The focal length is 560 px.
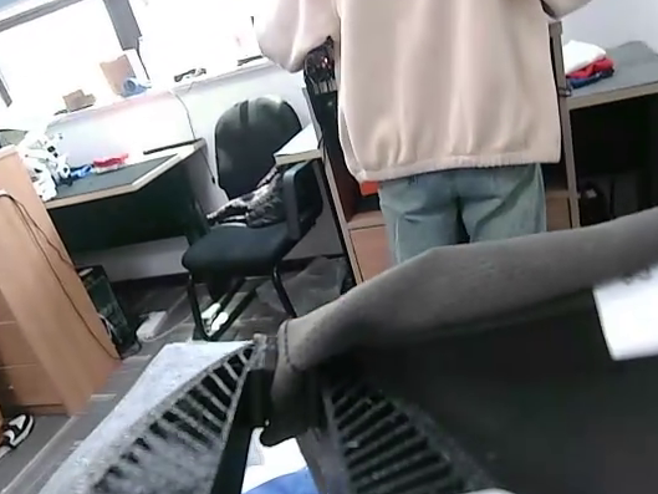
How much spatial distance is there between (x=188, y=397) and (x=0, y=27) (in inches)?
122.41

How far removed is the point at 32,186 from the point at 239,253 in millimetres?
824

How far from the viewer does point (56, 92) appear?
8.898ft

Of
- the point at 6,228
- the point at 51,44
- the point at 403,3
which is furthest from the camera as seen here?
the point at 51,44

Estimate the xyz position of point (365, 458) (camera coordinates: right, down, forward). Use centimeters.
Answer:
(0.6, 3.4, 9.1)

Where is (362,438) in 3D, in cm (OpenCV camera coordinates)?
(0.6, 3.2, 9.5)

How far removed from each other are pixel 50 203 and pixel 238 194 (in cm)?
75.0

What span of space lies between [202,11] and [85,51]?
0.631 m

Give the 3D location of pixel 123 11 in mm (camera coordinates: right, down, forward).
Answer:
(-881, -1009, 2421)

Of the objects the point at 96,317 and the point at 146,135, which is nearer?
the point at 96,317

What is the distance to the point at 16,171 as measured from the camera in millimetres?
2041

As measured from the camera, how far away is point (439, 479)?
8.6 centimetres

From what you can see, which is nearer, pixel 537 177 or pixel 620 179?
pixel 537 177

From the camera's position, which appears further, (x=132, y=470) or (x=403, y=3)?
(x=403, y=3)

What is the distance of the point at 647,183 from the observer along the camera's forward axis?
1712 millimetres

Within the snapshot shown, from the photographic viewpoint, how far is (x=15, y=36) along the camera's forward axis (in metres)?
2.624

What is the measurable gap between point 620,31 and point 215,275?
5.109 feet

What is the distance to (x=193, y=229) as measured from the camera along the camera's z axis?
2452 mm

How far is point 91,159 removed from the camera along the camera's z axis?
2.774 m

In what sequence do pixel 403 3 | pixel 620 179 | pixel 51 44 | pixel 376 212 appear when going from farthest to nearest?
pixel 51 44, pixel 620 179, pixel 376 212, pixel 403 3

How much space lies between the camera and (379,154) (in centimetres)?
108.7

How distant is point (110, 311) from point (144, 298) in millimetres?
486

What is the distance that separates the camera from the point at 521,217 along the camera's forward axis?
1086 mm
